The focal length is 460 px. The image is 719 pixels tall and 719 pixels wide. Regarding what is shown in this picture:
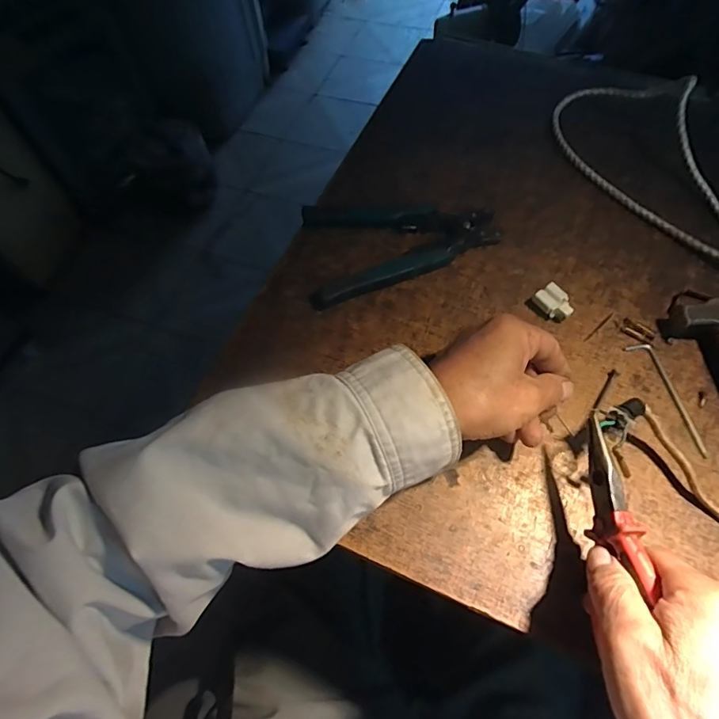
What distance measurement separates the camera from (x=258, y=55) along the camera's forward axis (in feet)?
5.23

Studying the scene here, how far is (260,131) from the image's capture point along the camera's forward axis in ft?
5.20

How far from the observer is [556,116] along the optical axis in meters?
0.50

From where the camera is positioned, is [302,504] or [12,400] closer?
[302,504]

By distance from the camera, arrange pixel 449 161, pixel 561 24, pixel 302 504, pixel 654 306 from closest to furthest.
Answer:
pixel 302 504
pixel 654 306
pixel 449 161
pixel 561 24

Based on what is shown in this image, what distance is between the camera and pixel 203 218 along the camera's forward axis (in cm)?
137.0

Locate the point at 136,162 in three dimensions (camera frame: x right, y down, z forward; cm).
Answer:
(-62.4, -55.1, 128.8)

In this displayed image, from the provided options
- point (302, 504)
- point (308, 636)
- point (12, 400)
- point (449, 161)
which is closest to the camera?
point (302, 504)

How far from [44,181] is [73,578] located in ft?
4.00

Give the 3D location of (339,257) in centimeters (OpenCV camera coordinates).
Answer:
(-1.9, -9.3, 42.1)

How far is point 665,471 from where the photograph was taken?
33.6 centimetres

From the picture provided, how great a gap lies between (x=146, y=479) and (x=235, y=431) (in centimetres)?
5.2

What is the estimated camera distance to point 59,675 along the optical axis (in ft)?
0.69

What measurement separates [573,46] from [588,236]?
1604 millimetres

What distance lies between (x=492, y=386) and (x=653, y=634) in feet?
0.46

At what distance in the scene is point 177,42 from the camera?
1.28 meters

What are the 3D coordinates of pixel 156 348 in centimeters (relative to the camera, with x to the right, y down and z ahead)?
(-57.1, -3.2, 129.2)

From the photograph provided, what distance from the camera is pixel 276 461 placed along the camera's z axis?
0.26 meters

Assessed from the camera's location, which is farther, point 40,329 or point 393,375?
point 40,329

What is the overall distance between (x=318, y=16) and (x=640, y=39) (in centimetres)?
116.6

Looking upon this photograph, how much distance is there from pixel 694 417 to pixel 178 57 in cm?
149.2

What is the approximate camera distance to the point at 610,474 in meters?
0.28
